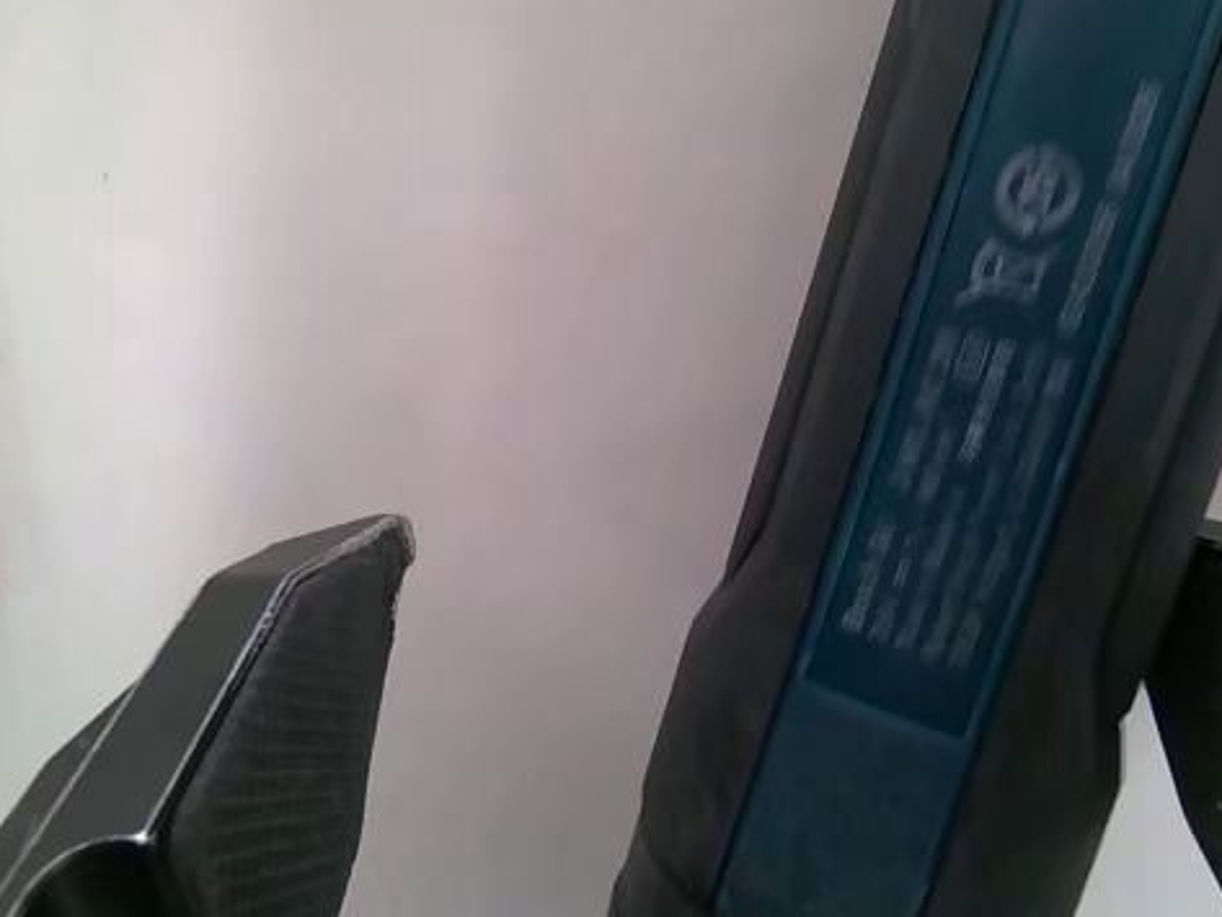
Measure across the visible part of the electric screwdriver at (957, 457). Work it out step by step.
Real size ≈ 3.3 cm
Endpoints: (781, 391), (1192, 545)
Apparent size = √((1192 - 781)² + (545 - 391)²) = 439 px
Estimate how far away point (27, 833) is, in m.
0.058
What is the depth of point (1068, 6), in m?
0.069
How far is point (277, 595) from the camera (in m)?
0.074
